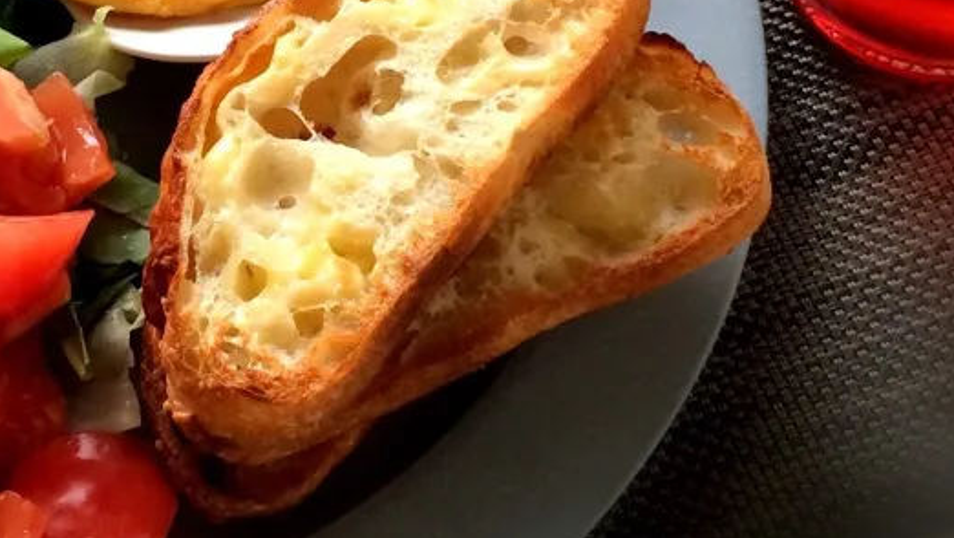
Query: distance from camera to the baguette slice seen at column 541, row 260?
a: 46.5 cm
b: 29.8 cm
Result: a
